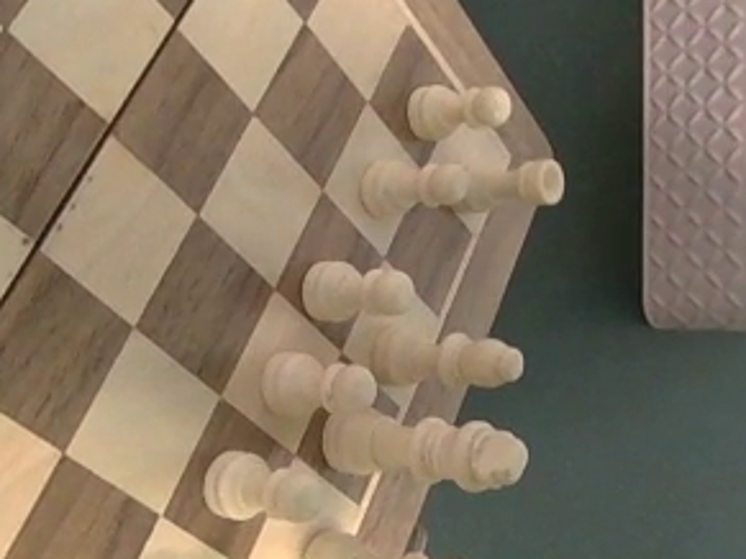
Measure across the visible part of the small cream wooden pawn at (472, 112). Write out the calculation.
Actual size ≈ 2.9 cm
Edge pixels: (408, 112), (511, 112)
Apparent size = 511 - 408 = 103 px
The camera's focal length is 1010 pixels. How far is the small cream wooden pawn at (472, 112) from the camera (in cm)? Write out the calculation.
Distance from the camera = focal length * actual size / apparent size = 1010 * 2.9 / 103 = 28.4 cm
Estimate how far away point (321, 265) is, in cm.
25.6
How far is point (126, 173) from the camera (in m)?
0.214
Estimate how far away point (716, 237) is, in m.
0.426
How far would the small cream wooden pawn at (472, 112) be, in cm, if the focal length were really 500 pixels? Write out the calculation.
Distance from the camera = focal length * actual size / apparent size = 500 * 2.9 / 103 = 14.1 cm
